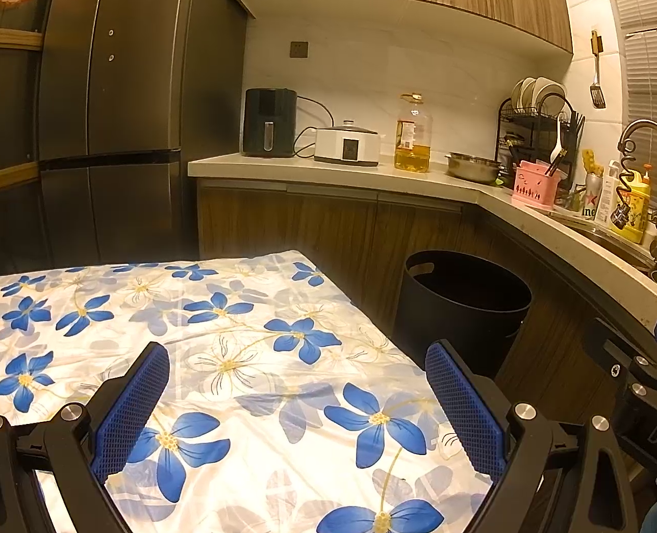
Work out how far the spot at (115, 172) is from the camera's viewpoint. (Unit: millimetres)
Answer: 847 mm.
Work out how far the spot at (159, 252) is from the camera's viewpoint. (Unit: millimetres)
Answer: 962 mm.
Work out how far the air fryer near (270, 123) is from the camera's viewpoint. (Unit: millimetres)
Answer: 1166 mm.
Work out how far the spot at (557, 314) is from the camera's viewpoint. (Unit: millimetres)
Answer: 530 mm.
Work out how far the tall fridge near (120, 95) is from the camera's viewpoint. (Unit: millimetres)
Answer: 742 mm.
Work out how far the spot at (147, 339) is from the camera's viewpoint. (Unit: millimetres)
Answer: 343 mm.
